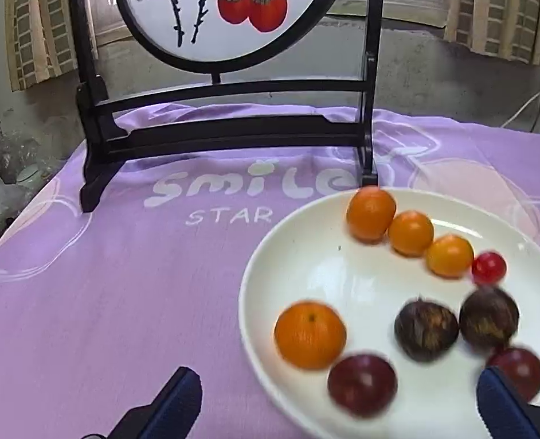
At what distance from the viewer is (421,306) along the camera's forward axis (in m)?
0.208

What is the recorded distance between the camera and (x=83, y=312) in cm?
26.8

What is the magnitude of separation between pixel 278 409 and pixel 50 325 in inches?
8.46

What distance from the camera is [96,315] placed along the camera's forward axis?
0.265m

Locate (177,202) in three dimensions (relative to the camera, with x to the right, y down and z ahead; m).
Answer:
(-0.101, -0.020, 0.374)

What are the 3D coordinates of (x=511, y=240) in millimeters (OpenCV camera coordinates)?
(213, 12, 262)

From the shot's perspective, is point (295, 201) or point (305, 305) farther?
point (295, 201)

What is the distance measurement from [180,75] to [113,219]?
763 millimetres

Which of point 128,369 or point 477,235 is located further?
point 477,235

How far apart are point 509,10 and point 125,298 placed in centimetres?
92.2

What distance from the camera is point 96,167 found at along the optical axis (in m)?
0.422

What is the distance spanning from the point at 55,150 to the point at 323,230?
121.9 centimetres

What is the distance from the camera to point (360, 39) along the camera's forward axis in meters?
0.880

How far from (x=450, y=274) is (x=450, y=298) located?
0.020 meters

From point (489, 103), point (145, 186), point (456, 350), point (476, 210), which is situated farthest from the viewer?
point (489, 103)

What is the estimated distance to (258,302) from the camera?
9.22 inches

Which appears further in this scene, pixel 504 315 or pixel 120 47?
pixel 120 47

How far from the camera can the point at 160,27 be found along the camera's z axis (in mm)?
368

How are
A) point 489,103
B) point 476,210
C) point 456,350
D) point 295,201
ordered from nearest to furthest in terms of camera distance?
point 456,350, point 476,210, point 295,201, point 489,103

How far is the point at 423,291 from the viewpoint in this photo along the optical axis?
9.94 inches

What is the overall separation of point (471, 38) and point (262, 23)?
0.630m

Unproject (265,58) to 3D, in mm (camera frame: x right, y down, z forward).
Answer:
(-11, -167, 339)

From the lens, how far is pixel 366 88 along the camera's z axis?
1.172 feet
